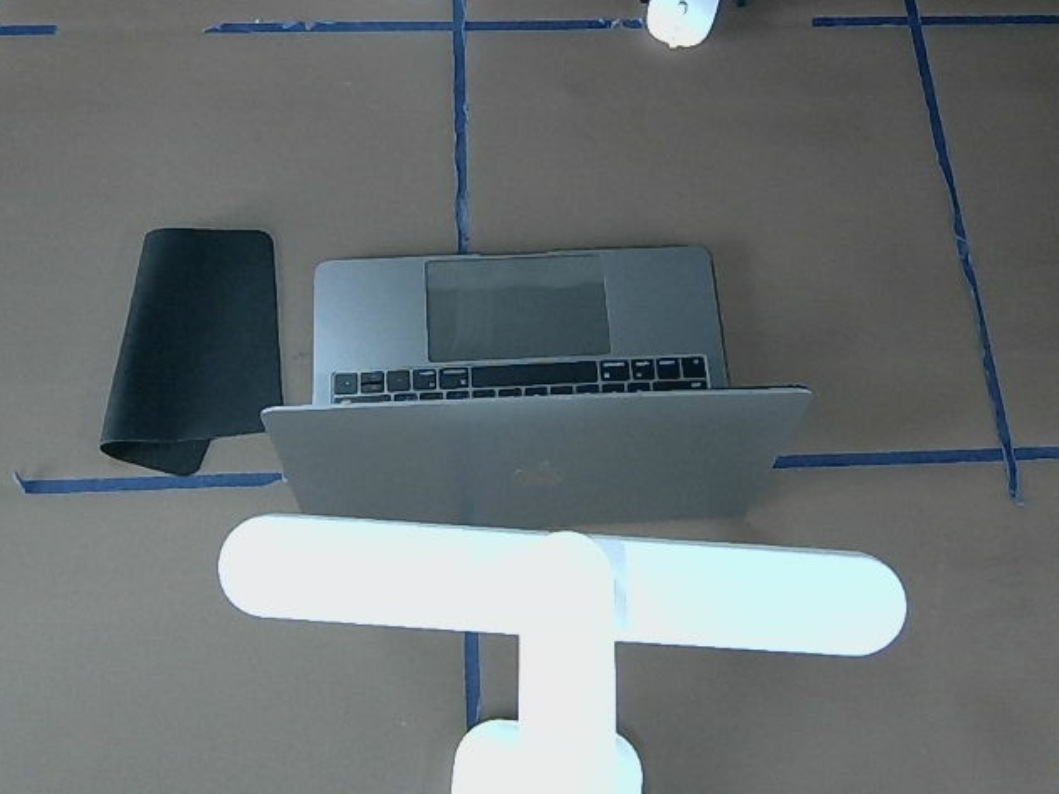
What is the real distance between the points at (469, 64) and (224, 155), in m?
0.216
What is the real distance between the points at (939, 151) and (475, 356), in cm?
42.9
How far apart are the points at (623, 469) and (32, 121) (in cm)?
57.2
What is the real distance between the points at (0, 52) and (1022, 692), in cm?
93.0
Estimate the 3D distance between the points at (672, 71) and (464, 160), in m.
0.199
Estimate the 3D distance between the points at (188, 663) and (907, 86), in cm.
73.4
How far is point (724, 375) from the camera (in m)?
0.872
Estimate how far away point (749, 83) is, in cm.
98.4
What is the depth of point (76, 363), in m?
0.855
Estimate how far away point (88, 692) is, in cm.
76.2
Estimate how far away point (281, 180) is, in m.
0.928
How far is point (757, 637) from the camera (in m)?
0.462
